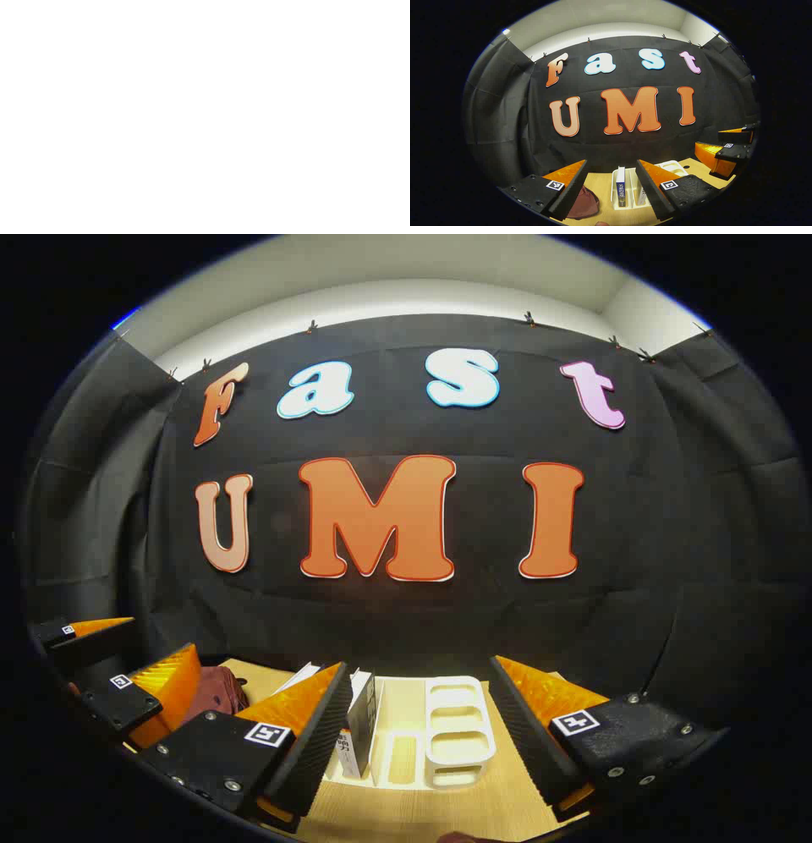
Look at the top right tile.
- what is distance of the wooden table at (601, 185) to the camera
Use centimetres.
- 53.7 cm
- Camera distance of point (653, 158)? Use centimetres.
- 64.6 cm
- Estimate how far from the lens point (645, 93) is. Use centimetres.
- 61.9 cm
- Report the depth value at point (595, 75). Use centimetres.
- 67.0 cm
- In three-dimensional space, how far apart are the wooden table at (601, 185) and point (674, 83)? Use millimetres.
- 978 mm
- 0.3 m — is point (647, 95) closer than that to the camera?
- no
